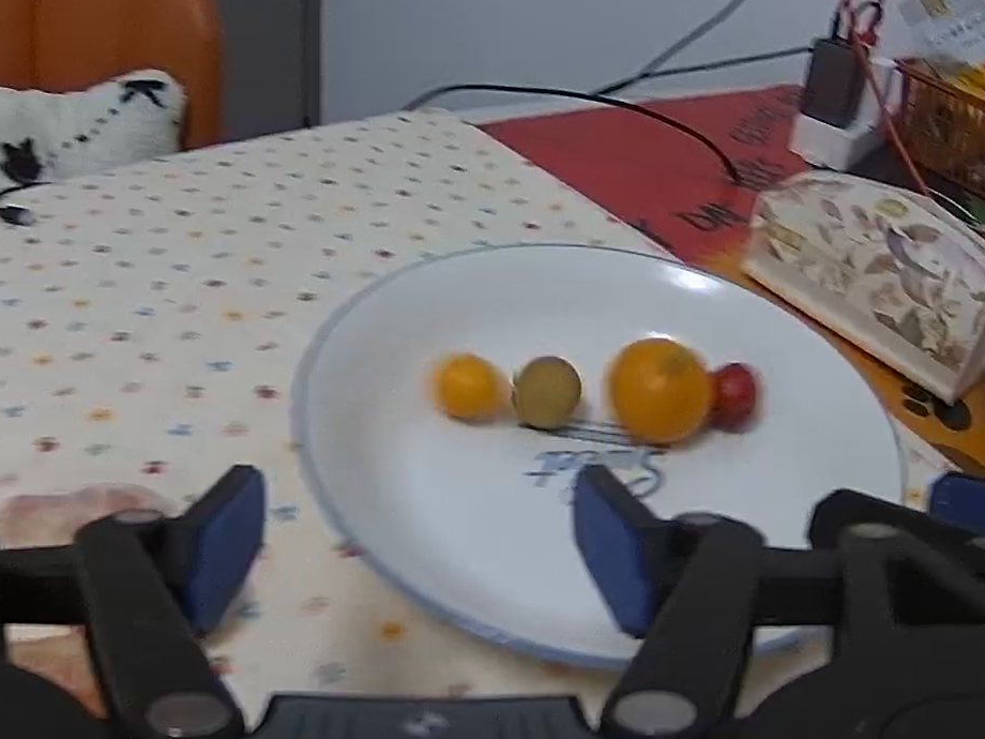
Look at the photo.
How wide is the orange at (660, 387) where the fingers would close on it?
Around 0.037m.
Of the white plate at (458, 512) and the floral tissue box at (874, 260), which is a longer way from the camera?
The floral tissue box.
the depth at the orange at (660, 387)?
Around 0.271m.
